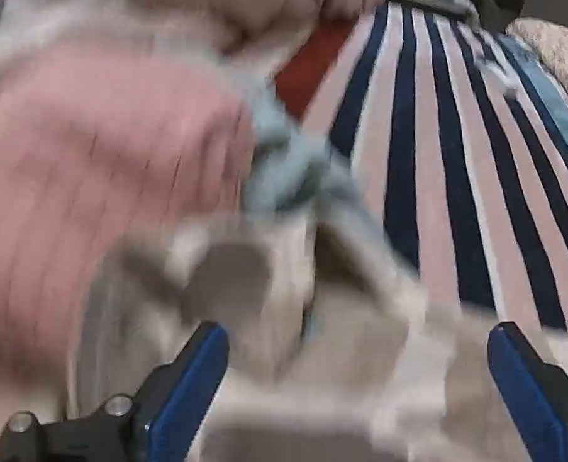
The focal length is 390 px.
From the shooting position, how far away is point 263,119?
11.90 inches

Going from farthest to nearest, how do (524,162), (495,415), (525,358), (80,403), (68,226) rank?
(524,162), (495,415), (68,226), (80,403), (525,358)

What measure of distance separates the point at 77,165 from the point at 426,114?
0.459 m

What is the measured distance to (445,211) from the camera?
35.3 centimetres

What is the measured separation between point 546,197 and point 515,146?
0.364 ft

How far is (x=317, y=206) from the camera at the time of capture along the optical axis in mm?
276

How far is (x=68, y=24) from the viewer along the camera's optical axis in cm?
30.9

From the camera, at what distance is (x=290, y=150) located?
0.926ft

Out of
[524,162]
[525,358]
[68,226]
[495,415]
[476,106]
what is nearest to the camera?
[525,358]

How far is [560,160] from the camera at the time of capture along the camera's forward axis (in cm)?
45.6

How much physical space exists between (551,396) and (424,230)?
27.8cm

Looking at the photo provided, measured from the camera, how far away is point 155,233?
0.180 meters

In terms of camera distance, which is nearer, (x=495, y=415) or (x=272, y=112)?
(x=495, y=415)

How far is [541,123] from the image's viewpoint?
537 mm

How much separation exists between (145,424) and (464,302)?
265 mm

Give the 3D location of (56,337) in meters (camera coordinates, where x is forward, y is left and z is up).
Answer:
(0.147, 0.104, -0.047)

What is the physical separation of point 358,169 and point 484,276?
16.4 centimetres

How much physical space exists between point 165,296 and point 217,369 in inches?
3.50

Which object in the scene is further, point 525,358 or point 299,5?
point 299,5

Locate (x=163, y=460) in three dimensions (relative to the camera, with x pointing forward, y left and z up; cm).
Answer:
(6.9, 2.8, -4.8)

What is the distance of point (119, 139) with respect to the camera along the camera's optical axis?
0.590 feet

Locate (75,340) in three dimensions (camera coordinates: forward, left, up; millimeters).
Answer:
(149, 95, -47)

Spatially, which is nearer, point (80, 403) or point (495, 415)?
point (80, 403)
